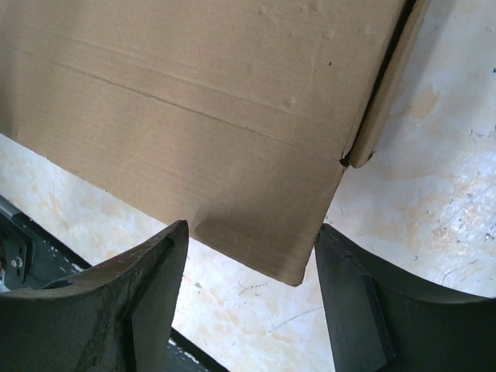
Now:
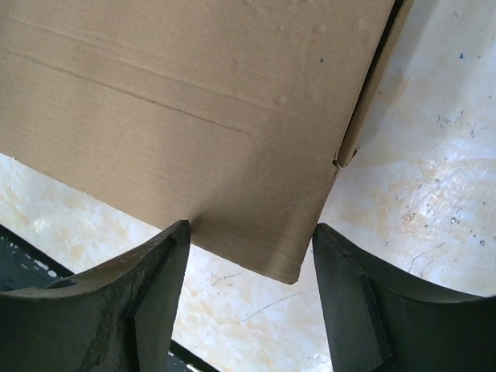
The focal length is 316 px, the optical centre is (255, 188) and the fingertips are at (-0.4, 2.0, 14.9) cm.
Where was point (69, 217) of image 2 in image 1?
[106, 223]
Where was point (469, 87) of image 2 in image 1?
out of view
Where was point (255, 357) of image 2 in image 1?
[279, 369]
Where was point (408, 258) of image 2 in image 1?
[439, 274]
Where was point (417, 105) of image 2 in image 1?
[448, 119]
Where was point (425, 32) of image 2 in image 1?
[456, 48]
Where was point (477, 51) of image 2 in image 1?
out of view
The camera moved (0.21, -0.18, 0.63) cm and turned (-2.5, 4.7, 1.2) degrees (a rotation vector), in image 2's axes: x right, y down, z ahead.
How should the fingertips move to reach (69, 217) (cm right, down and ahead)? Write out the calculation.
In image 1: (106, 223)
Lens distortion: small
Without the rotation = (106, 223) rotated by (2.5, -4.7, -1.2) degrees = (74, 214)
Parallax in x = 74 - 69 = 5 px, too small to triangulate
Depth by eye ~ 31.2 cm
Right of the camera ~ -18.6 cm
Down from the camera ~ 2.9 cm
Offset = (right, down, depth) - fingertips = (-18.6, 2.9, 31.2) - (-0.4, 2.0, 14.9) = (-18.2, 0.9, 16.3) cm
Would the fingertips close on that exact spot? no
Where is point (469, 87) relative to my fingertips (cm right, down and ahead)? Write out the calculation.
In image 1: out of view, so can't triangulate
Depth by eye ~ 17.1 cm
Right of the camera ~ 11.8 cm
Down from the camera ~ -5.6 cm
Offset = (right, down, depth) - fingertips = (11.8, -5.6, 17.1) - (-0.4, 2.0, 14.9) = (12.2, -7.6, 2.2) cm
Would the fingertips close on that exact spot? no
